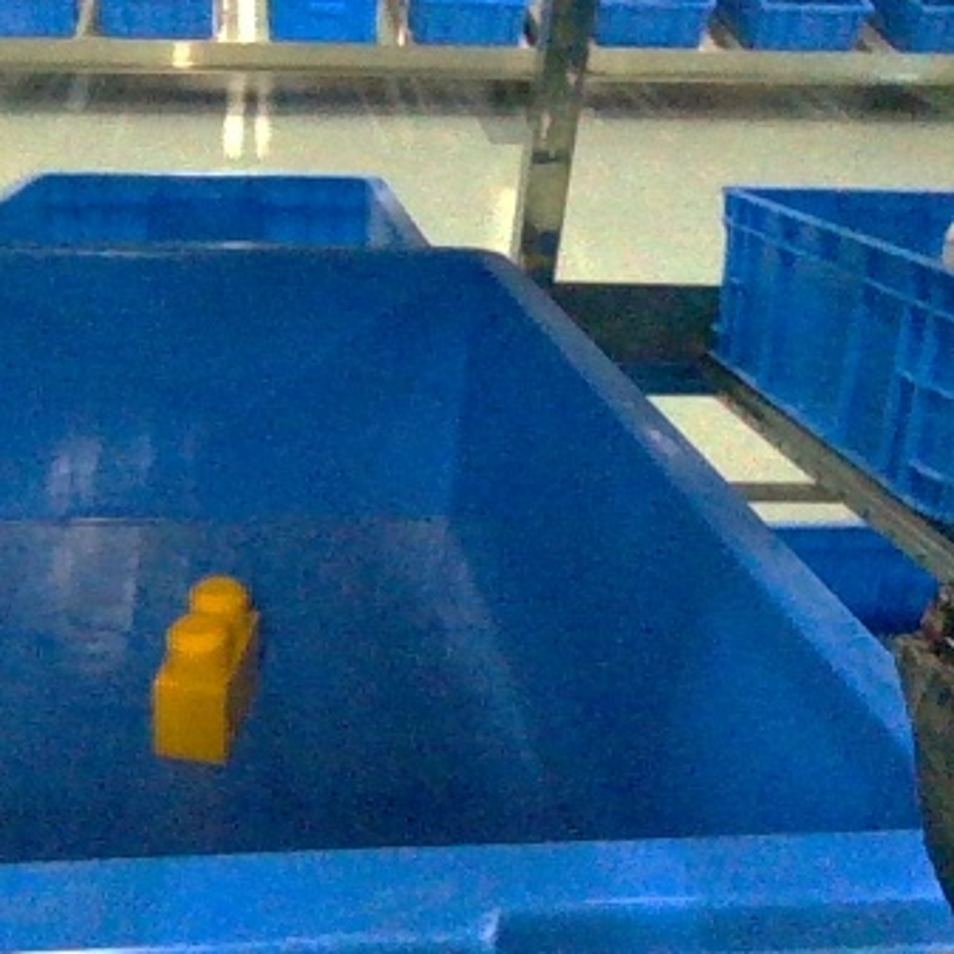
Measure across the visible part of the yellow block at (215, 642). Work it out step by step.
Real span ≈ 7.9 cm
Edges: (184, 756), (233, 579)
Apparent span = √((233 - 184)² + (756 - 579)²) = 184 px
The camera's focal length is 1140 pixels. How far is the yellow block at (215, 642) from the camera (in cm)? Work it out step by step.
Depth = focal length × real span / apparent span = 1140 × 7.9 / 184 = 48.9 cm
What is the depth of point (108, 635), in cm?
57.8
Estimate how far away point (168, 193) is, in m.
1.081
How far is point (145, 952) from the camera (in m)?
0.188
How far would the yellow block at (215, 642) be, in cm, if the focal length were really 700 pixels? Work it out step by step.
Depth = focal length × real span / apparent span = 700 × 7.9 / 184 = 30.1 cm
